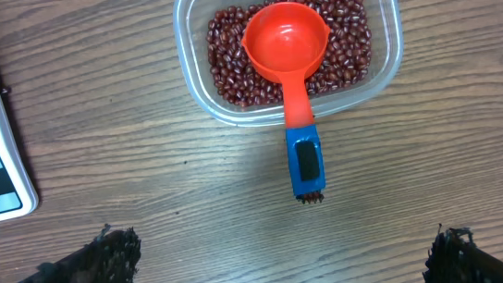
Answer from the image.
Current distance from fingertips to the scale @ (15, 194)? 30.1 cm
Hey, is the scoop within 10 cm of your fingertips right now? Return a boolean. false
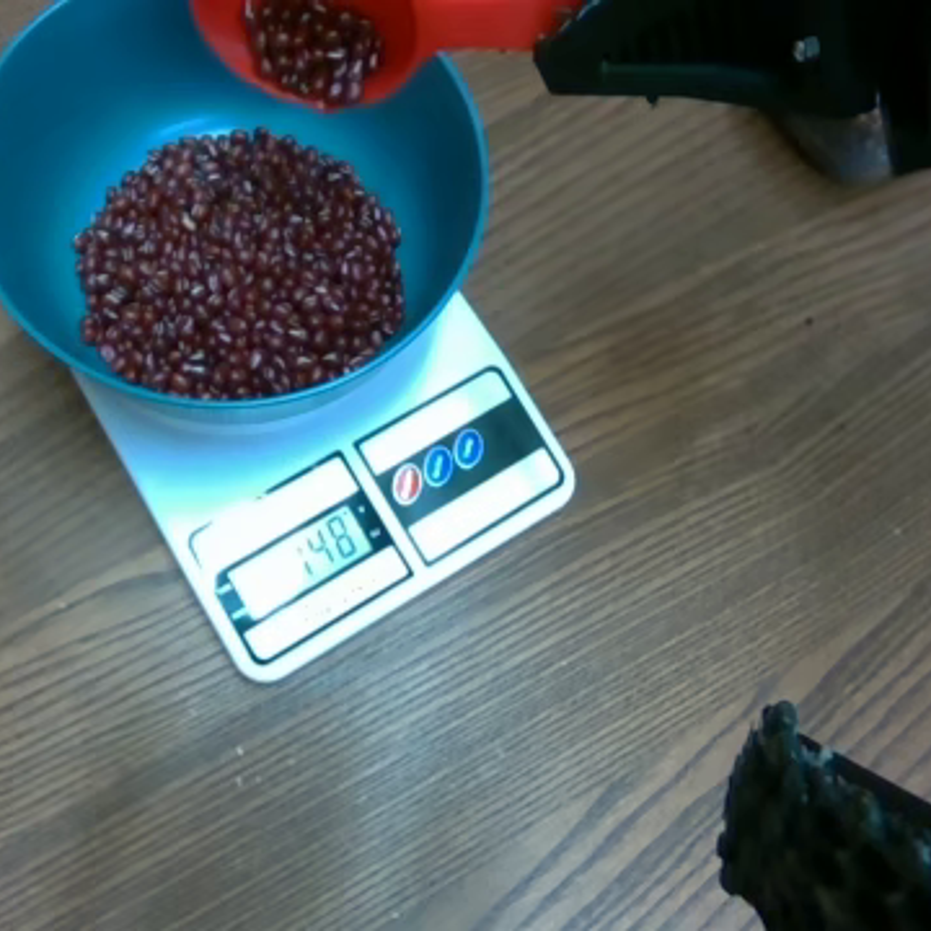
Current distance from fingertips to the white scale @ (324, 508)? 22.7 cm
Hey, is the blue bowl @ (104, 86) within 10 cm of your fingertips right now? Return a boolean. false
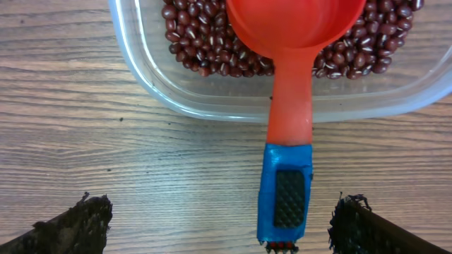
Current distance from fingertips to the orange scoop? 9.0 cm
Hey, is the bowl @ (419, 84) within 6 cm of your fingertips right now? Return a boolean. false
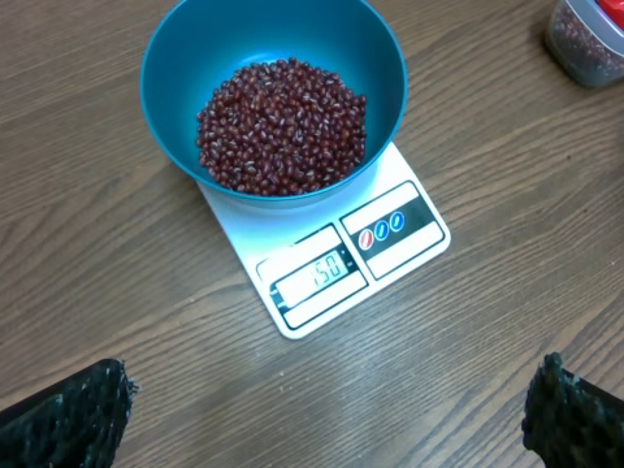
Current distance from fingertips to the blue bowl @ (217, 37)? 29.4 cm
Hey, is the display within 12 cm of your fingertips right now? Return a boolean. false
